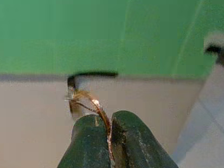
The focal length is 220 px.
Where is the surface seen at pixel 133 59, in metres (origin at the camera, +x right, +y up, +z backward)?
(0.040, 0.046, -0.429)

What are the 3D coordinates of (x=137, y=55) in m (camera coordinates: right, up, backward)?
(0.047, 0.053, -0.424)

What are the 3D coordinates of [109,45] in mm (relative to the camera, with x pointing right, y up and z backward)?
(-5, 70, -403)

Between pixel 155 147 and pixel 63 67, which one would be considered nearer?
pixel 155 147

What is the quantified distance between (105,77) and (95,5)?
0.145 meters

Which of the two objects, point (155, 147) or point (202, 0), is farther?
point (202, 0)

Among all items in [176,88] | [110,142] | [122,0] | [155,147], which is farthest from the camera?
[176,88]

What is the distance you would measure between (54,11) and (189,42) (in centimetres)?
24.9

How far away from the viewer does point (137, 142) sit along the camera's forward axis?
7.0 cm

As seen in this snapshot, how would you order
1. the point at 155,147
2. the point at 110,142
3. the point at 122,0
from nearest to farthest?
the point at 155,147 → the point at 110,142 → the point at 122,0

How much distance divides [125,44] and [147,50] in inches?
1.76

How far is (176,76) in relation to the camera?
46.9 cm

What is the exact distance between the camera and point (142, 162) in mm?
63

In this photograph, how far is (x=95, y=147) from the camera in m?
0.066

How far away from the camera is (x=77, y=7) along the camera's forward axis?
0.355m

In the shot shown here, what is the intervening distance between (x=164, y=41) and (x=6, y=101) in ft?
1.119

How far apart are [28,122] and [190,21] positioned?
1.290 ft

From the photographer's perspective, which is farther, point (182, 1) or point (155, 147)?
point (182, 1)

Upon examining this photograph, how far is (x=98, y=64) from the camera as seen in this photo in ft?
1.389

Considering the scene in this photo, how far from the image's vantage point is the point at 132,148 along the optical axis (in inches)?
2.67

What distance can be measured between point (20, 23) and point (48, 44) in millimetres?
57

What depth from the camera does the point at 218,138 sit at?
0.977 m

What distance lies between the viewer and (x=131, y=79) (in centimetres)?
45.8
